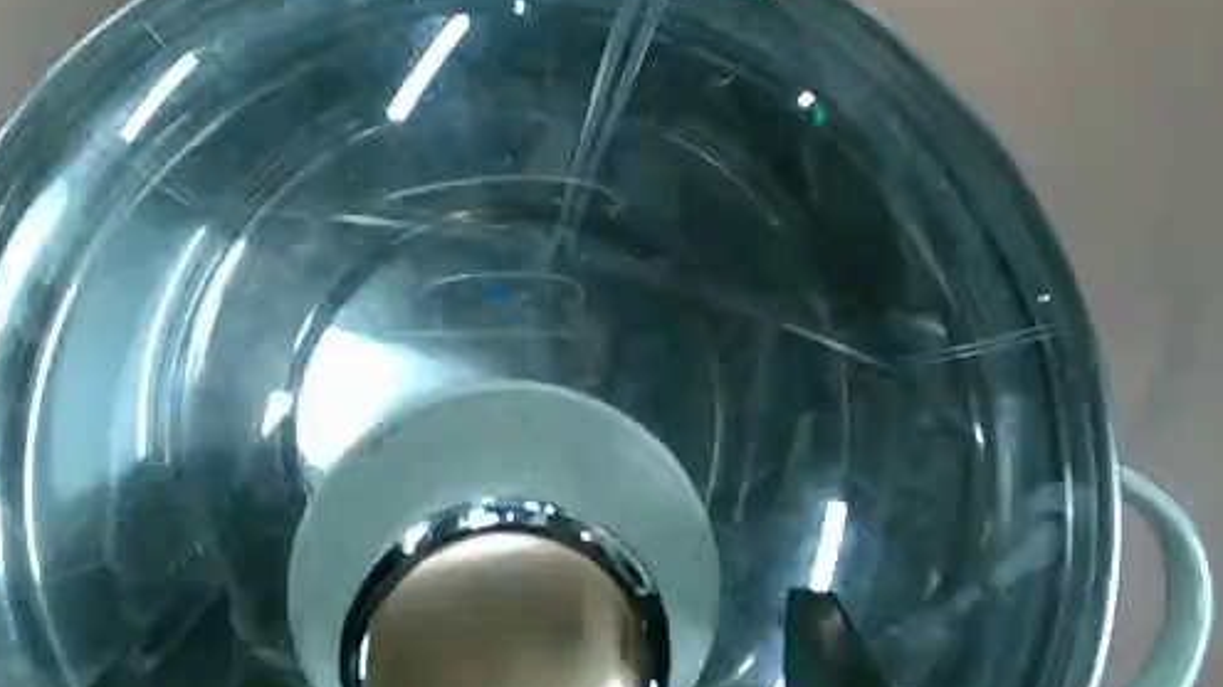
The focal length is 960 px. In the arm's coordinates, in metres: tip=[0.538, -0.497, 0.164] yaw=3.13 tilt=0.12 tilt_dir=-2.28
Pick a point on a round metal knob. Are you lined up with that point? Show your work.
Round metal knob: pixel (505, 656)
Spot straight below the gripper: (514, 608)
Offset right in the image ≈ -0.002 m
Offset up in the image ≈ 0.005 m, after correcting for the viewing angle (in raw pixels, the point is below the landing spot)
Image right, in the arm's axes = (cos(yaw), sin(yaw)) = (cos(3.13), sin(3.13)) = (-1.000, 0.012)
Image up, in the arm's axes = (-sin(yaw), cos(yaw)) = (-0.012, -1.000)
Move = offset right × image right + offset up × image up = -0.002 × (-1.000, 0.012) + 0.005 × (-0.012, -1.000) = (0.002, -0.005) m
Goal = tip + move = (0.538, -0.497) + (0.002, -0.005) = (0.540, -0.502) m
Length of the move = √(0.002² + (-0.005)²) = 0.005 m
Lined up (within 0.02 m)? 0.005 < 0.02, so yes
